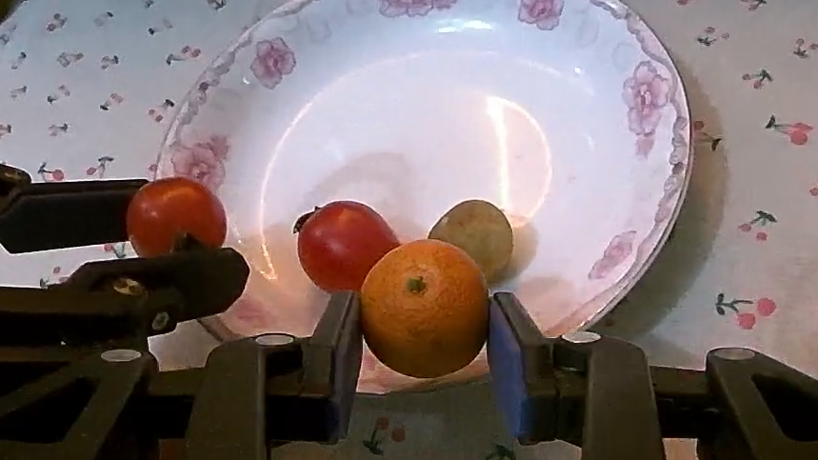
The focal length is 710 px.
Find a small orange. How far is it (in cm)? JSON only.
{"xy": [423, 293], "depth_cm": 13.4}
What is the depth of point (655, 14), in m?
0.287
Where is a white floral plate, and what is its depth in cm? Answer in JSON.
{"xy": [412, 88], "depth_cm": 27.5}
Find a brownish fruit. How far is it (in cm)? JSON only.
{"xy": [476, 225], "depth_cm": 20.5}
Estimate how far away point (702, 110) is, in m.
0.251
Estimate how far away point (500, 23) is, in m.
0.279
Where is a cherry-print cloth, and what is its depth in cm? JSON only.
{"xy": [799, 255], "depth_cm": 20.5}
